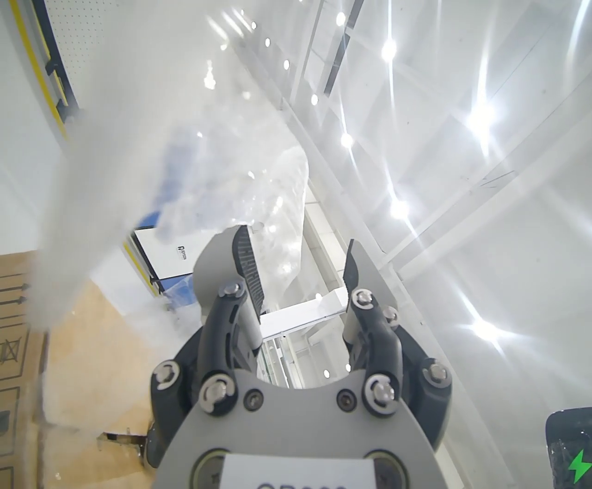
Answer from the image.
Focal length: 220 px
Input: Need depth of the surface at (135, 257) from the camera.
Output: 302.2cm
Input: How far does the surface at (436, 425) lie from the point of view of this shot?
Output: 6.1cm
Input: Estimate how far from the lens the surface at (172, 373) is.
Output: 6.7cm
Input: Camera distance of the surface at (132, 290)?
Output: 267.8cm
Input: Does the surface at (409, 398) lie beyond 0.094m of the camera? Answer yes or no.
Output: no
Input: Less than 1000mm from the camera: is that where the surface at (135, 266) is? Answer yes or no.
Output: no
